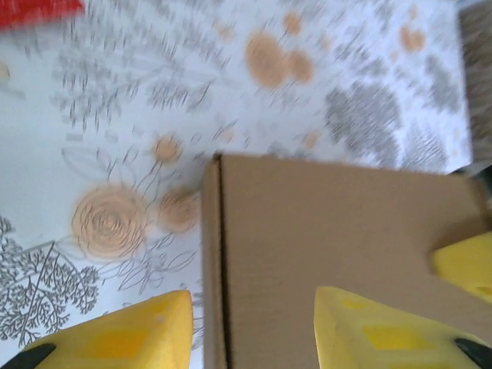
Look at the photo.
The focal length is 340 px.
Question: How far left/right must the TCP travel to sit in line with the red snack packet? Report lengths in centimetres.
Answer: left: 11.2

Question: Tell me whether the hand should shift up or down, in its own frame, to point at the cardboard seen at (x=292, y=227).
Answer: down

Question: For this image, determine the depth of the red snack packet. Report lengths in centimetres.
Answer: 15.1

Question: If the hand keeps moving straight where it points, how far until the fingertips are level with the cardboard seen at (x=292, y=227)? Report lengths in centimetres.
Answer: 8.8

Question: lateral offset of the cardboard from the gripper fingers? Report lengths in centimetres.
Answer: right: 2.2

